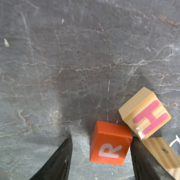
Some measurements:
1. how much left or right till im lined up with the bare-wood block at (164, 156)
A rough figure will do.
5 cm right
